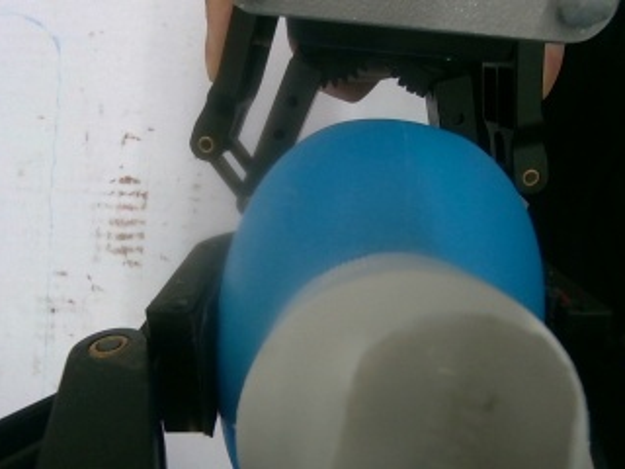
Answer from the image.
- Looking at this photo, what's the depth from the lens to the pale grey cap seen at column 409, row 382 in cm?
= 5.0
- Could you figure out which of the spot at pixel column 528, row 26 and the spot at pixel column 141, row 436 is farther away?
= spot at pixel column 528, row 26
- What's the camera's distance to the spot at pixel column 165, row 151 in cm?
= 33.7
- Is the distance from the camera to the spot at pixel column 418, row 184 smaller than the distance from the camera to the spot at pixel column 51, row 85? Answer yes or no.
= yes
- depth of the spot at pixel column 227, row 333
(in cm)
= 7.9
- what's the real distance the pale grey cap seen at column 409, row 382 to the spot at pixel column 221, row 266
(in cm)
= 5.3
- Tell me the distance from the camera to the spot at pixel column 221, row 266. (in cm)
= 9.2
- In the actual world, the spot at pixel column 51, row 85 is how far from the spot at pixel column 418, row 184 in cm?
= 36.5
